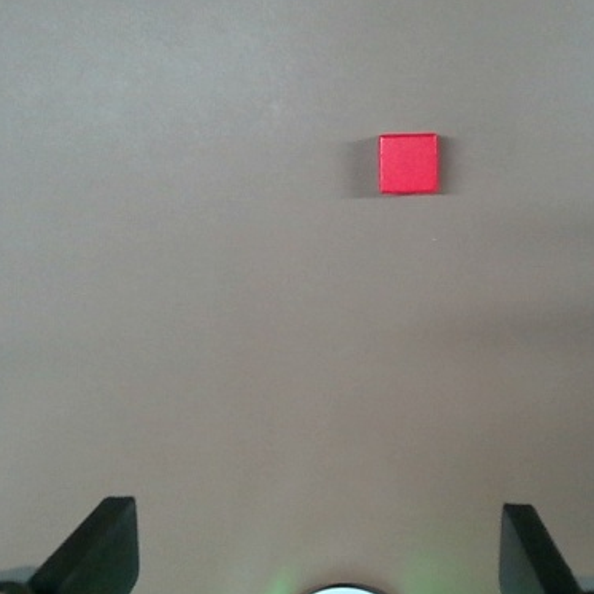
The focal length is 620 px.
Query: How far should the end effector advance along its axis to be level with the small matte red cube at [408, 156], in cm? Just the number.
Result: 38.1
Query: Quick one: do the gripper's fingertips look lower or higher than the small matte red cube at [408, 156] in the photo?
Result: lower
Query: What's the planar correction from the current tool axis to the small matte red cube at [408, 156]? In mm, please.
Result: 53 to the right, then 159 up
